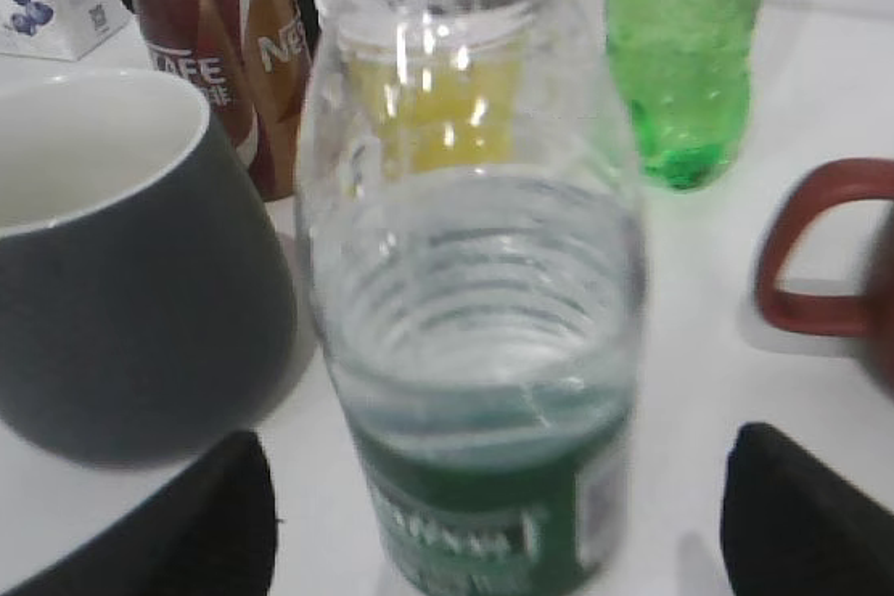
If this image were shown on a transparent display and viewed from its front, is the cup to the right or left of the green soda bottle at (679, 26)? Format: JSON
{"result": "left"}
If the two objects switched spots, which would shift right in the camera's view, the green soda bottle at (679, 26) or the cup? Format: JSON
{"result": "the cup"}
Were the photo printed and hung upside down on a wall, which of the green soda bottle at (679, 26) or the cup would be seen nearer the ceiling? Format: JSON
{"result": "the cup"}
With scissors working down from the picture's top, which of the green soda bottle at (679, 26) or the cup do they reach first? Format: JSON
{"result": "the green soda bottle"}
